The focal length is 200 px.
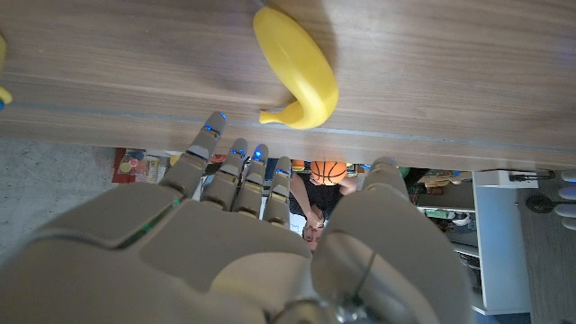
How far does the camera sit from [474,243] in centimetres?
160.0

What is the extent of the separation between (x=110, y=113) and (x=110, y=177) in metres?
0.67

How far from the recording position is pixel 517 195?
53.00 inches

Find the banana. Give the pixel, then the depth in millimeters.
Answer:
(298, 64), 134 millimeters

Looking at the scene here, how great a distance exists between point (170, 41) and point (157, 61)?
0.04 m

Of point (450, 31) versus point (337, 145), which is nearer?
point (450, 31)

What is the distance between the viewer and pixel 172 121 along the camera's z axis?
341 mm

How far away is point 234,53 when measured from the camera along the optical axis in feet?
0.55

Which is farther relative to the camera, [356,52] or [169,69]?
[169,69]

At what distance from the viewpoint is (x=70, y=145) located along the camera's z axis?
0.65 metres

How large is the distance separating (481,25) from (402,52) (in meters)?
0.04

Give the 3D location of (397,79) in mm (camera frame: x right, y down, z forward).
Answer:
(110, -78, 193)

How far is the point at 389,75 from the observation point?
18.7 centimetres

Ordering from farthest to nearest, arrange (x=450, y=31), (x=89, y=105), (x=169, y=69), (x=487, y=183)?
1. (x=487, y=183)
2. (x=89, y=105)
3. (x=169, y=69)
4. (x=450, y=31)

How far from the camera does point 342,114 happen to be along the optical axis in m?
0.28

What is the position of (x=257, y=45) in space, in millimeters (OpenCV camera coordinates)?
(-21, -89, 158)

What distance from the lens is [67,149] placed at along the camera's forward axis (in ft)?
2.09

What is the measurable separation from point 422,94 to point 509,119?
0.524ft
